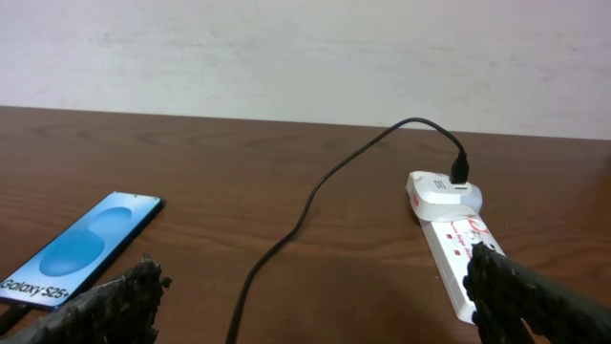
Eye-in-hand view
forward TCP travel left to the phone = 149mm
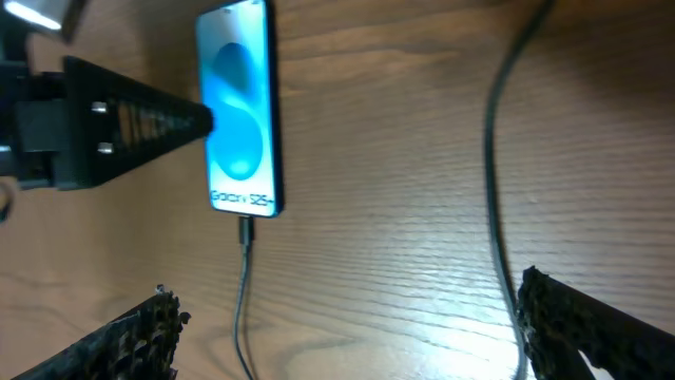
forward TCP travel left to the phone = 198mm
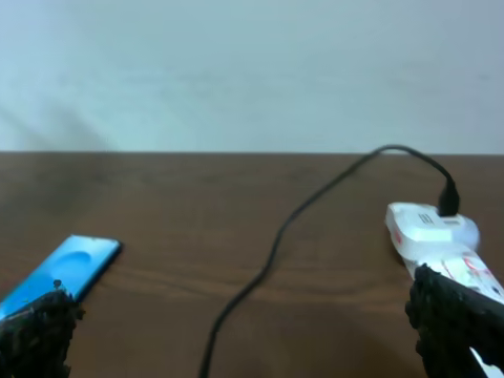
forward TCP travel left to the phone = 223mm
